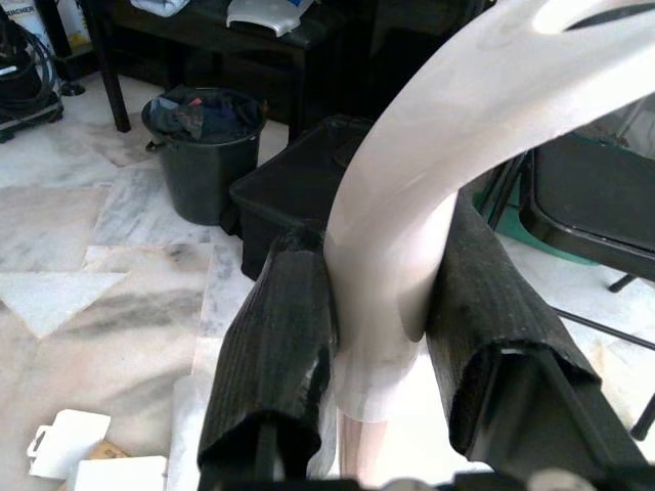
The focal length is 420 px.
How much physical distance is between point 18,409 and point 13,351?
0.416 feet

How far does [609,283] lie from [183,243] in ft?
3.769

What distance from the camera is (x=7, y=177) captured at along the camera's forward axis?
112.2 centimetres

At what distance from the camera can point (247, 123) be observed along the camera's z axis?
0.991m

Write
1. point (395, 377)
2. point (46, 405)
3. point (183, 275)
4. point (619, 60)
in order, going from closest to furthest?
point (619, 60) < point (395, 377) < point (46, 405) < point (183, 275)

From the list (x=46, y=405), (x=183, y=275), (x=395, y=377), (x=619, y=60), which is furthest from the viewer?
(x=183, y=275)

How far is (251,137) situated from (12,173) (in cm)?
72.5

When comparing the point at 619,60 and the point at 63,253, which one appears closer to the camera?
the point at 619,60

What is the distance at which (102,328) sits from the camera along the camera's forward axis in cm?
84.8

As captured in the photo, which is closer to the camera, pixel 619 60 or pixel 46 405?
pixel 619 60

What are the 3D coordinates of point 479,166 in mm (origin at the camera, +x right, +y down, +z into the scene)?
(29, -14, 79)

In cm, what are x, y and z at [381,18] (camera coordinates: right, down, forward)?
(13.2, -55.3, 103.1)

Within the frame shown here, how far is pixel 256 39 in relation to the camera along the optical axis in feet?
2.998

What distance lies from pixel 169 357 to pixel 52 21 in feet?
4.061

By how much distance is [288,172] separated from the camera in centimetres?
90.0

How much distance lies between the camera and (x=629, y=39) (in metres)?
0.066

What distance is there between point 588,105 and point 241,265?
0.969 meters

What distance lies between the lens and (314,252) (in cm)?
7.4

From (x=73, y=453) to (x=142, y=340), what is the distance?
0.227 meters

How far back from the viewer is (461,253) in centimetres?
7.0

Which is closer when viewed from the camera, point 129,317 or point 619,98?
point 619,98

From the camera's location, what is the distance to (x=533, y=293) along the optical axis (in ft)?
0.220

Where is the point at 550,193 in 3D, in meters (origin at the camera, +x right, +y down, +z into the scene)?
(0.367, -0.077, 0.683)
